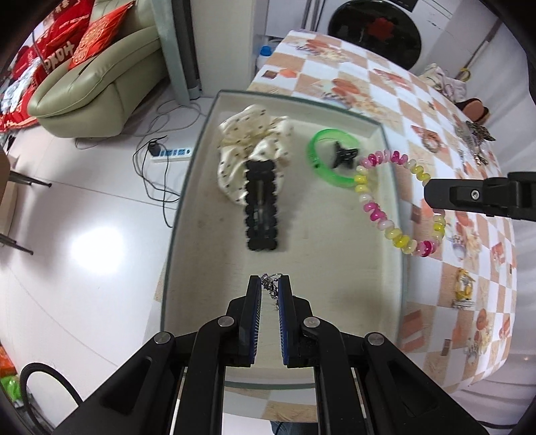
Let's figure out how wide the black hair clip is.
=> Around 28 millimetres
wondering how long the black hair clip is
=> Around 81 millimetres
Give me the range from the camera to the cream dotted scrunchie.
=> Around 187 millimetres
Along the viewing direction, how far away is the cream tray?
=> Around 189 millimetres
